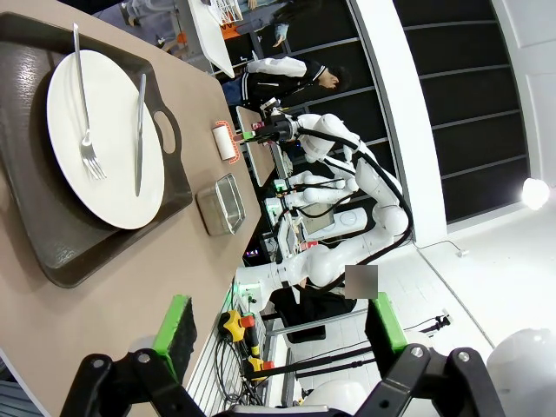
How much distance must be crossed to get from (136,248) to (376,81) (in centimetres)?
468.2

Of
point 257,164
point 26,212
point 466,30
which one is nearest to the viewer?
point 26,212

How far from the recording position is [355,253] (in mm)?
1124

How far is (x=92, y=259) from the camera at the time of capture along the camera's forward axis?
11.85 inches

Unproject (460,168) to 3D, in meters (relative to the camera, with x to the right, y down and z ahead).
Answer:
(2.910, -0.719, 4.395)

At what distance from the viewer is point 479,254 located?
12.299ft

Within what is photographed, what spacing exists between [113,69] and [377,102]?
4710 mm

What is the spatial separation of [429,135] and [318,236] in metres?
2.297

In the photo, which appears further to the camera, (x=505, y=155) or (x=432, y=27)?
(x=505, y=155)

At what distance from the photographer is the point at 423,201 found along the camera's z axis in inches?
181.40

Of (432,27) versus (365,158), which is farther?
(432,27)

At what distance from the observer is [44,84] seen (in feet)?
0.899

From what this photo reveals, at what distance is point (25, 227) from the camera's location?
0.213 meters

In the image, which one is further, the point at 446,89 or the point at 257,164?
the point at 446,89

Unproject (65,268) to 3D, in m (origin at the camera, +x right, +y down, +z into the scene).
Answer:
(-0.212, 0.055, 0.265)

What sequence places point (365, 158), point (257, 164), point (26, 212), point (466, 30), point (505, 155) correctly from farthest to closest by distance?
point (505, 155), point (466, 30), point (257, 164), point (365, 158), point (26, 212)

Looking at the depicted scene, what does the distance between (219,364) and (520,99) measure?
222.41 inches

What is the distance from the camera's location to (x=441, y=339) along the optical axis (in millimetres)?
2676

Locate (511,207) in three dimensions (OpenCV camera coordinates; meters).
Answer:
(4.026, -0.108, 4.391)

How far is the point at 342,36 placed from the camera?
13.466 feet

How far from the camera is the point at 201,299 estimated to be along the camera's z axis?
1.854 ft

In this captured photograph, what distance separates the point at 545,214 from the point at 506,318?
8.764 feet

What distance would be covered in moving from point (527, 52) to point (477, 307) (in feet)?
12.559
